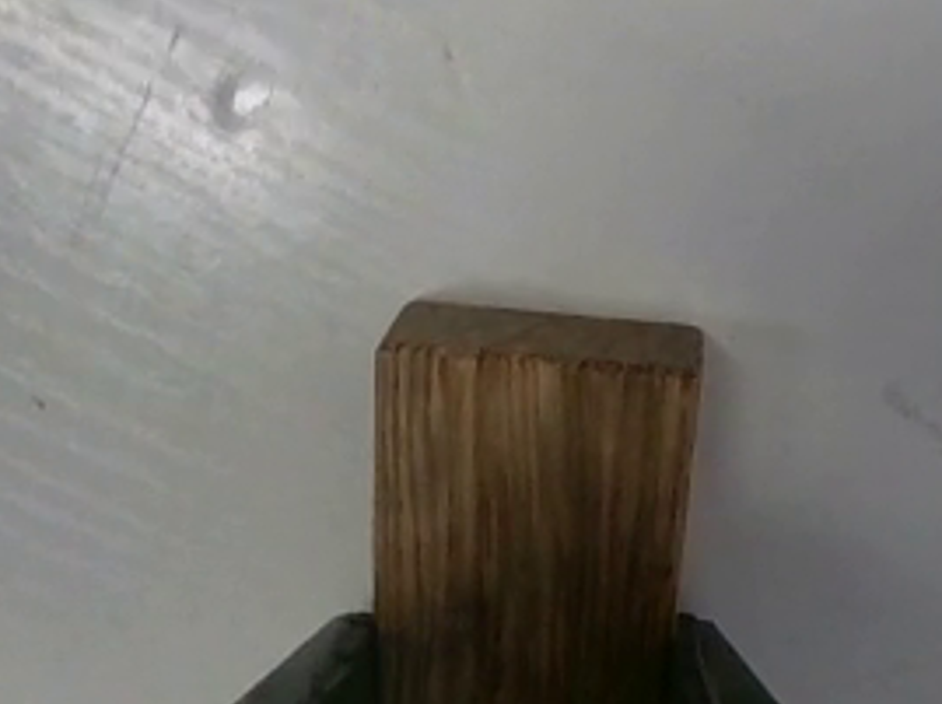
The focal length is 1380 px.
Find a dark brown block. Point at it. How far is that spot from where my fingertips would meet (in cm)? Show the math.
Where the fingertips would meet: pixel (522, 650), depth ≈ 14.9 cm
Dark brown block: pixel (537, 432), depth ≈ 12.4 cm
Ahead = object depth − fingertip depth = 12.4 − 14.9 = -2.5 cm
Right of the fingertips ≈ 0.2 cm
Down from the fingertips ≈ -2.3 cm
Distance = √(ahead² + right² + down²) = √((-2.5)² + 0.2² + (-2.3)²) = 3.4 cm
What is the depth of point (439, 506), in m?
0.13
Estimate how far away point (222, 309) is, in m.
0.14
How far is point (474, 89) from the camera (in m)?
0.13
